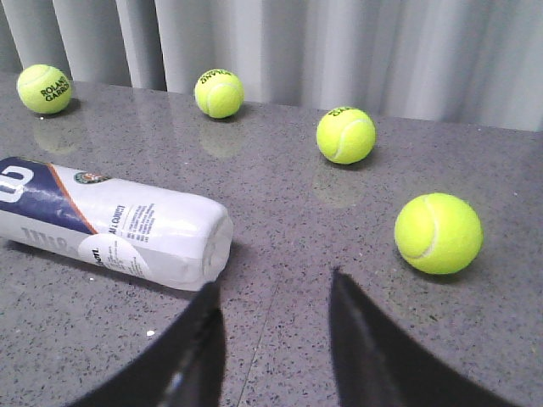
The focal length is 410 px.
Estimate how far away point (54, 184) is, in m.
0.321
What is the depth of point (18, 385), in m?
0.266
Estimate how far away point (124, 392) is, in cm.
6.6
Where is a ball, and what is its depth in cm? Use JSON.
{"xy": [439, 233], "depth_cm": 32.0}
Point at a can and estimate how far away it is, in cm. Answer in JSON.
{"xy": [120, 224], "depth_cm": 29.3}
